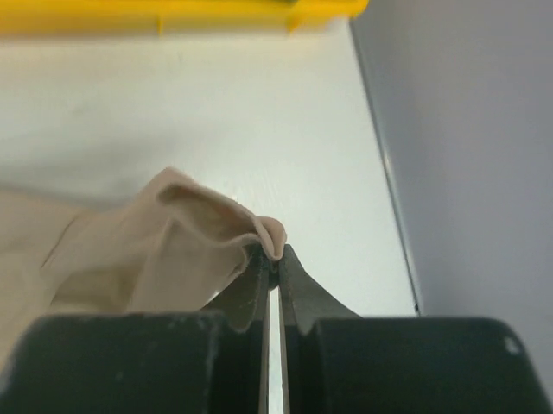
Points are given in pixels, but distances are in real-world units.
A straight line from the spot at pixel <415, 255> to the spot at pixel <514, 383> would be 455 millimeters long.
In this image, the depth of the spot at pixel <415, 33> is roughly 367 millimeters.
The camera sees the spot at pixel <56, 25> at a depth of 263 millimeters.
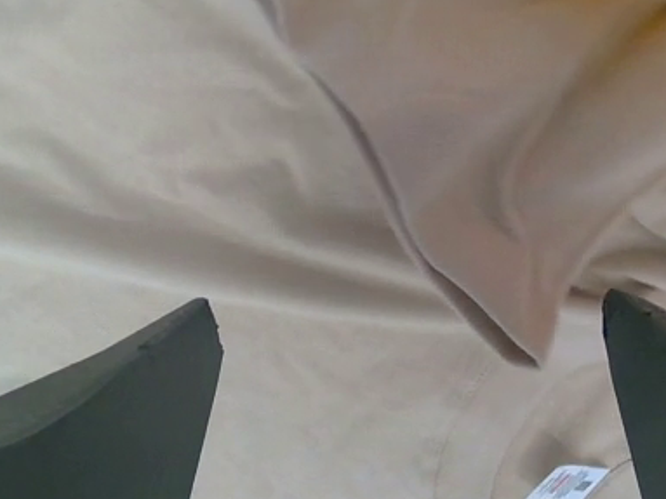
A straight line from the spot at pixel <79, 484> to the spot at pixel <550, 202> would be 143 millimeters long.
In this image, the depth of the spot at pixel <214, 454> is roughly 311 millimeters.
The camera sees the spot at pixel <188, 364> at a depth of 137 millimeters.
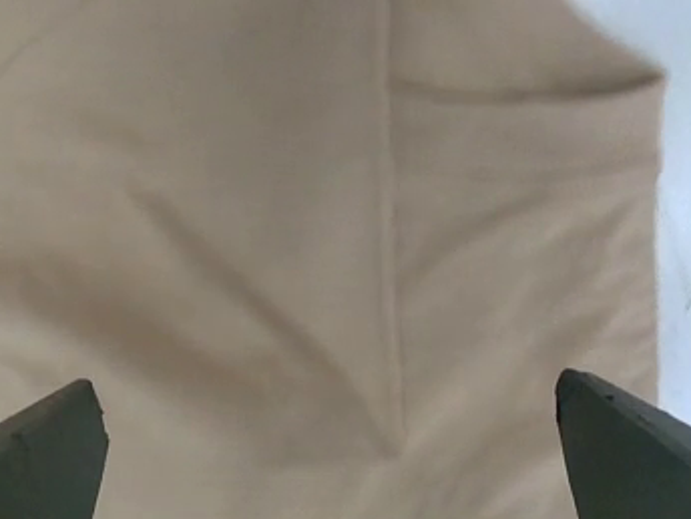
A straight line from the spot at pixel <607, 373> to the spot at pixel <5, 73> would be 228 millimeters long.
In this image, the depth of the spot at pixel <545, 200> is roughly 252 millimeters.
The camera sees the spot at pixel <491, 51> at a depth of 242 millimeters.
